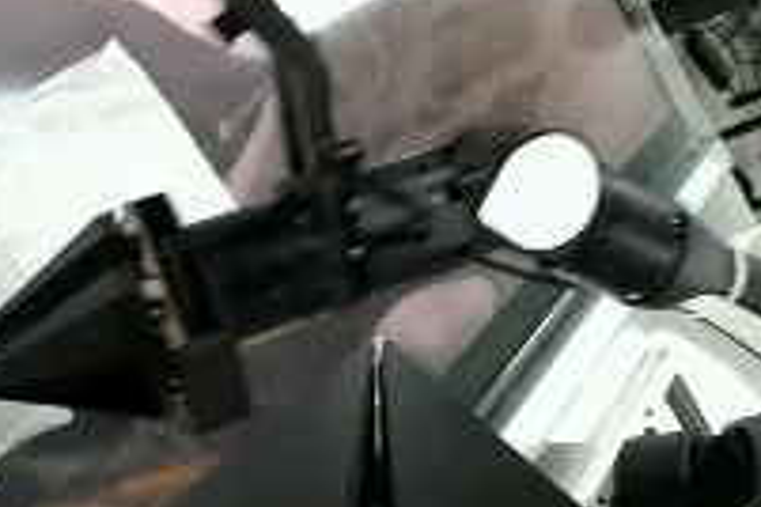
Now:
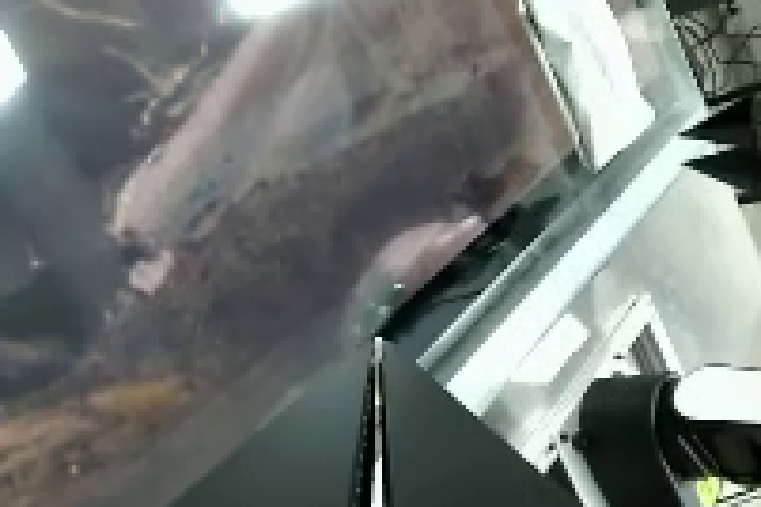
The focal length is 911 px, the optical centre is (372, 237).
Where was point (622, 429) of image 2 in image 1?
[657, 488]
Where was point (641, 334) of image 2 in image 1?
[671, 386]
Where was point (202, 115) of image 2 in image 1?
hidden
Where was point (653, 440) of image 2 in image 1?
[686, 499]
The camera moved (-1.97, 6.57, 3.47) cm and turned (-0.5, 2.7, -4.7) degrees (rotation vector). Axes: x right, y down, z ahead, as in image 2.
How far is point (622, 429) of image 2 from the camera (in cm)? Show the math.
In image 1: (657, 488)
Lens distortion: small
Without the rotation = (657, 488) rotated by (0.5, -2.7, 4.7) degrees = (589, 497)
Shift in y = 497 - 429 = 68 px
Pixels from centre = 497 - 237 = 260 px
Depth = (focal length × move down - pixels from centre × move ahead) / shift = (911 × 6.57 - 260 × 3.47) / 68 = (5985.27 - 902.2) / 68 = 5083.07 / 68 = 74.8 cm
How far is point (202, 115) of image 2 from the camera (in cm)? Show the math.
In image 1: hidden, so can't triangulate
Estimated depth ≈ 61.9 cm
